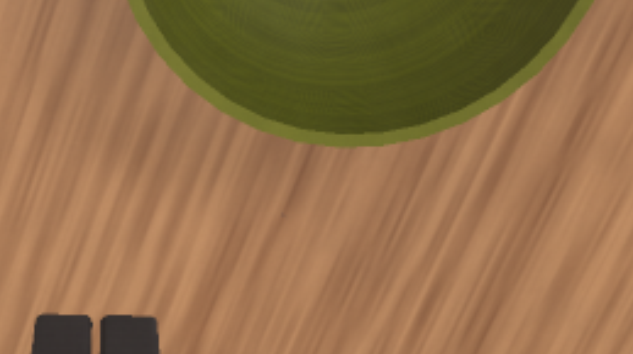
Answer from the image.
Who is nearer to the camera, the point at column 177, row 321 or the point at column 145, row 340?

point at column 145, row 340

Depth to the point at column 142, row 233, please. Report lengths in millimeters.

282

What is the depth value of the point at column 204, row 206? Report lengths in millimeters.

281

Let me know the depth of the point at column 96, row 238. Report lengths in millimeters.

280

